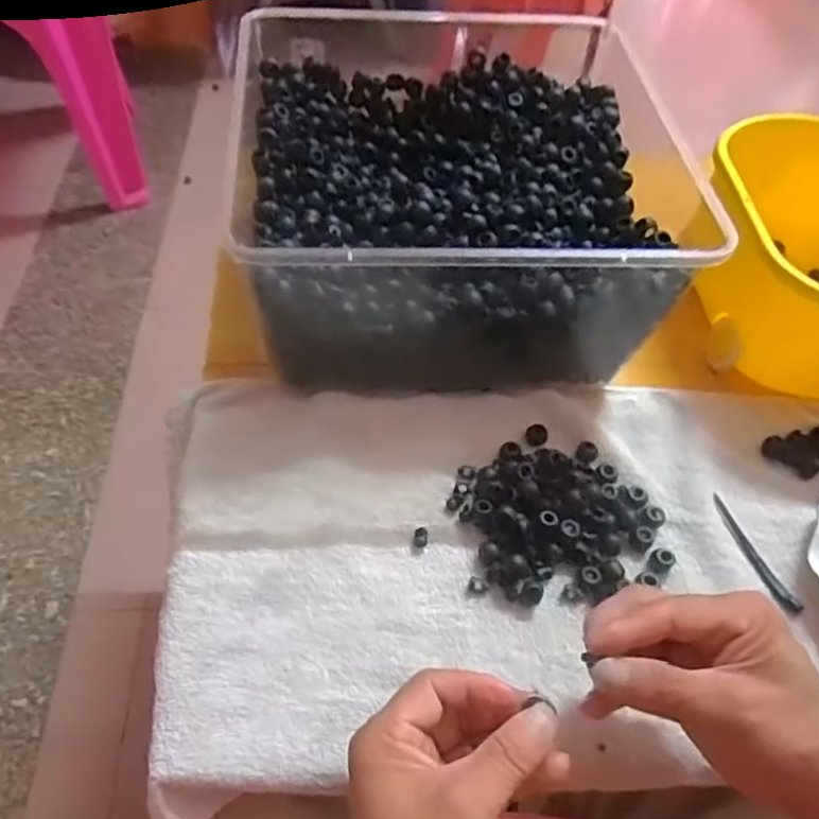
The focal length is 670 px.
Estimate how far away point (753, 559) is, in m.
0.436
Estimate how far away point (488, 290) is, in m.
0.437
